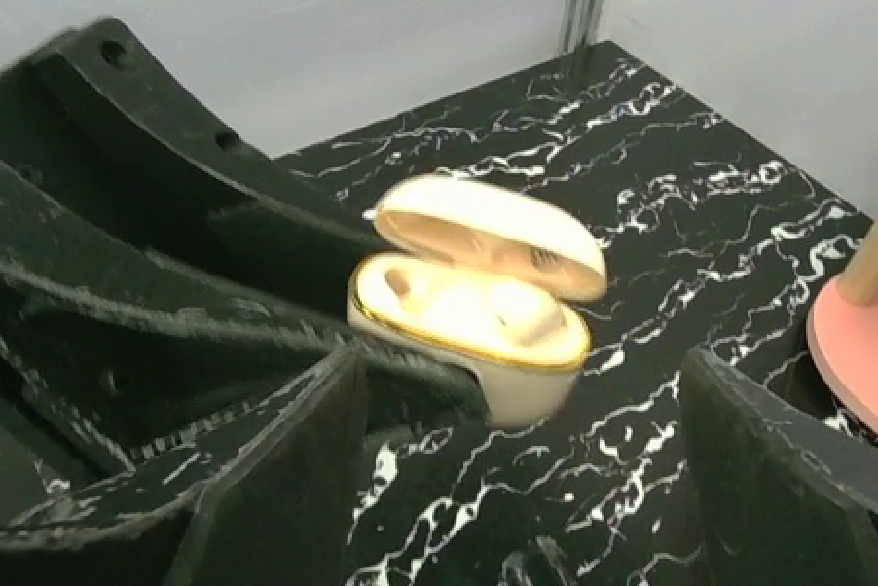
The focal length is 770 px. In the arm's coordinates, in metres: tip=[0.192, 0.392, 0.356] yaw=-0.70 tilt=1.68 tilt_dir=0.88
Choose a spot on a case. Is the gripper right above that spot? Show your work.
Case: pixel (516, 372)
Going straight down, the gripper lands: below the picture
Gap right in the picture ≈ 0.001 m
Gap up in the picture ≈ 0.008 m
Picture right, in the arm's axes = (cos(yaw), sin(yaw)) = (cos(-0.70), sin(-0.70)) = (0.765, -0.644)
Picture up, in the arm's axes = (-sin(yaw), cos(yaw)) = (0.644, 0.765)
Move = gap right * picture right + gap up * picture up = 0.001 * (0.765, -0.644) + 0.008 * (0.644, 0.765) = (0.006, 0.005) m
New position = tip + move = (0.192, 0.392) + (0.006, 0.005) = (0.198, 0.397) m
Length of the move = sqrt(0.006^2 + 0.005^2) = 0.008 m
Lined up (within 0.02 m)? 0.008 < 0.02, so yes
